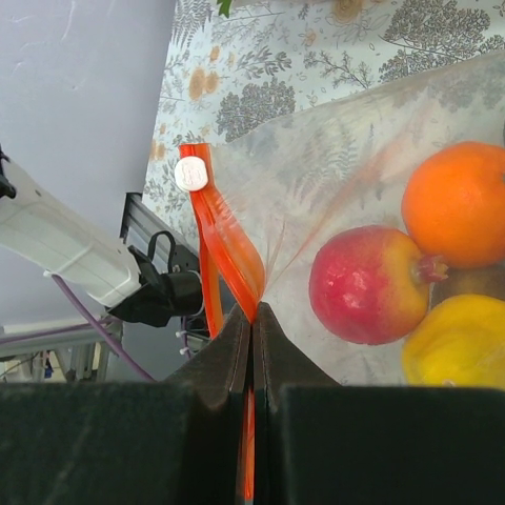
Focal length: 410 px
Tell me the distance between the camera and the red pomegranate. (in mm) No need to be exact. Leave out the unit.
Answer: 243
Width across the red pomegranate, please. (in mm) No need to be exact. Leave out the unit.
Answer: 74
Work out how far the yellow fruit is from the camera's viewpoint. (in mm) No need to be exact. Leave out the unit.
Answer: 214
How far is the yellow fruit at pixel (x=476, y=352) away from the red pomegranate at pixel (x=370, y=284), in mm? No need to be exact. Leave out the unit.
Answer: 65
